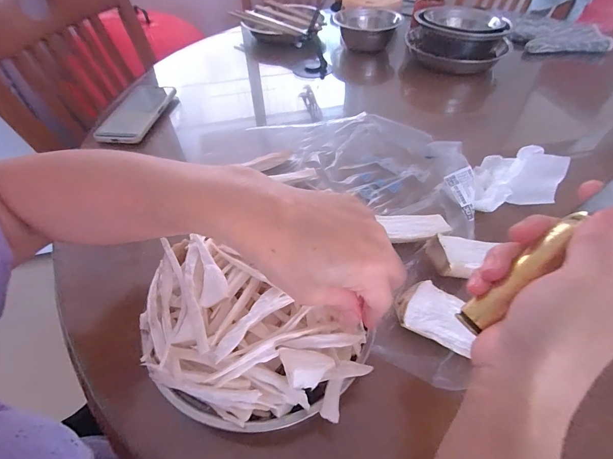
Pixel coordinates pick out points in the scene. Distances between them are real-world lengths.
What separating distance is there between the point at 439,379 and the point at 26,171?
1.181ft

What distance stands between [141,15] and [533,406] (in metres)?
1.294

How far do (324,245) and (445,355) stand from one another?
0.187 m

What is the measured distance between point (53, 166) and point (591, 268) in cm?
33.9

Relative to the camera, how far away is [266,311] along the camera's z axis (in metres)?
0.252

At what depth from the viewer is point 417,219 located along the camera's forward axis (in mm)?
375

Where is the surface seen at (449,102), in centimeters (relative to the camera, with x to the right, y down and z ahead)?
(30.3, -26.9, 69.0)

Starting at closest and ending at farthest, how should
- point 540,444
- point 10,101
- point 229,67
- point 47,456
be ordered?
1. point 540,444
2. point 47,456
3. point 10,101
4. point 229,67

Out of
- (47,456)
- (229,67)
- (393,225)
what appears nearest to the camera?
(47,456)

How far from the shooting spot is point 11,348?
464 millimetres

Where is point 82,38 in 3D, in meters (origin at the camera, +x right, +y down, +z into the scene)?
(-0.484, -0.412, 0.703)

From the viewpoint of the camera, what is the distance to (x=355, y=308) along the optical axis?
238 millimetres

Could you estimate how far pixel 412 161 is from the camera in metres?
0.460

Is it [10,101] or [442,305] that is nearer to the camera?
[442,305]

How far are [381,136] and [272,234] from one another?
1.146 feet

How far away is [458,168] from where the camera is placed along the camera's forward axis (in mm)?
387

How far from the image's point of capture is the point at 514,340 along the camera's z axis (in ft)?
0.543

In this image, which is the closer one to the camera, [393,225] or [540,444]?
[540,444]

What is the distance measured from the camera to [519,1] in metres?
1.125

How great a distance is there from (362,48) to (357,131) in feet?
1.108

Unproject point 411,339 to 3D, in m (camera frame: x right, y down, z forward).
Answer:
(0.098, 0.103, 0.303)

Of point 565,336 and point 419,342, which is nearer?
point 565,336

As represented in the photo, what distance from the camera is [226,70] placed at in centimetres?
82.2
